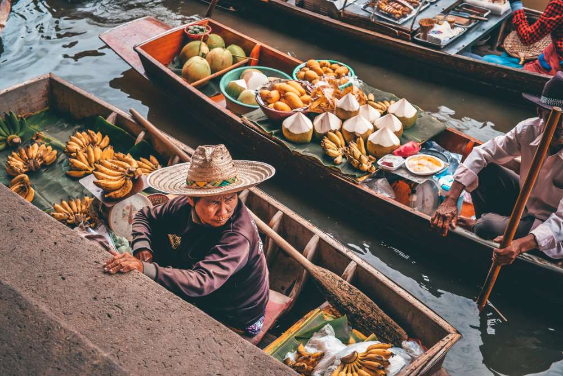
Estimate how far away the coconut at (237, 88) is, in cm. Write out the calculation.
Edges: (243, 79), (228, 95)
Real size ~ 27.9 cm
Size in the image = sqrt((243 - 228)**2 + (95 - 79)**2) = 22 px
Focal length ~ 470 px
Depth = focal length * real size / size in the image = 470 * 27.9 / 22 = 596.0 cm
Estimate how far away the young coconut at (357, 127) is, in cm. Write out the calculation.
Edges: (341, 128), (374, 128)
Real size ~ 34.7 cm
Size in the image = 374 - 341 = 33 px
Depth = focal length * real size / size in the image = 470 * 34.7 / 33 = 494.2 cm
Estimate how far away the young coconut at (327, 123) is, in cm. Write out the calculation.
Edges: (314, 134), (342, 121)
Real size ~ 32.8 cm
Size in the image = sqrt((342 - 314)**2 + (134 - 121)**2) = 31 px
Depth = focal length * real size / size in the image = 470 * 32.8 / 31 = 497.3 cm
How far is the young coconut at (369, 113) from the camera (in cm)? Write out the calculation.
Edges: (360, 105), (378, 118)
Real size ~ 24.3 cm
Size in the image = sqrt((378 - 360)**2 + (118 - 105)**2) = 22 px
Depth = focal length * real size / size in the image = 470 * 24.3 / 22 = 519.1 cm
